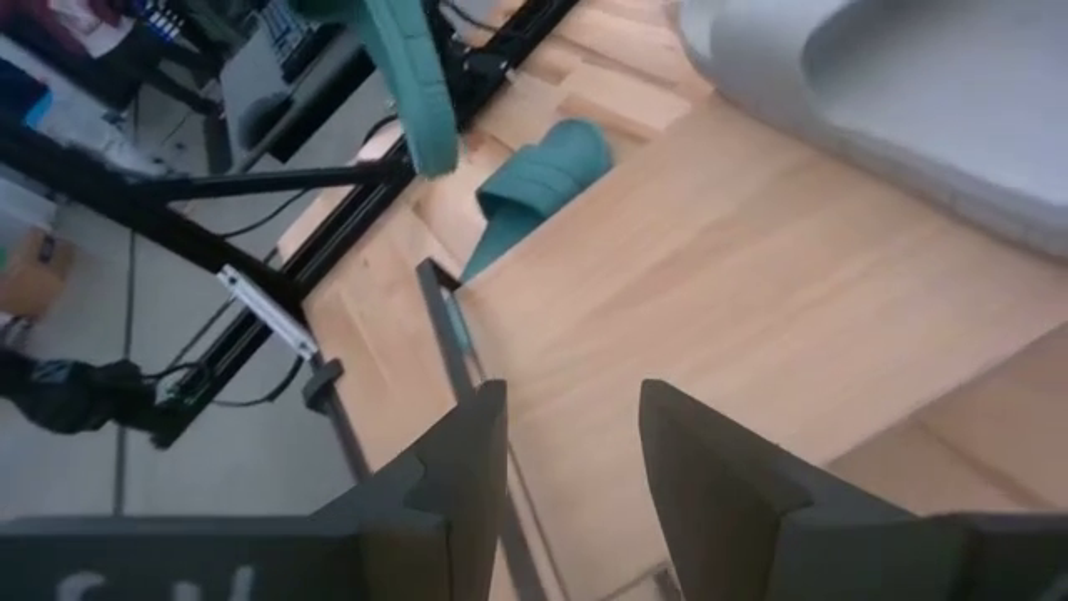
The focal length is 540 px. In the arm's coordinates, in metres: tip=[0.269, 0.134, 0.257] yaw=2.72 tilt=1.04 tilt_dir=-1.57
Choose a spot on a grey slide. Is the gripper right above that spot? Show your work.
Grey slide: pixel (918, 84)
Spot straight below the gripper: (756, 503)
Gap right in the picture ≈ 0.099 m
Gap up in the picture ≈ 0.143 m
Picture right, in the arm's axes = (cos(yaw), sin(yaw)) = (cos(2.72), sin(2.72)) = (-0.912, 0.409)
Picture up, in the arm's axes = (-sin(yaw), cos(yaw)) = (-0.409, -0.912)
Move = gap right * picture right + gap up * picture up = 0.099 * (-0.912, 0.409) + 0.143 * (-0.409, -0.912) = (-0.149, -0.090) m
Target = tip + move = (0.269, 0.134) + (-0.149, -0.090) = (0.120, 0.044) m
Distance to move = sqrt((-0.149)^2 + (-0.090)^2) = 0.174 m
Lined up (within 0.02 m)? 0.174 >= 0.02, so no
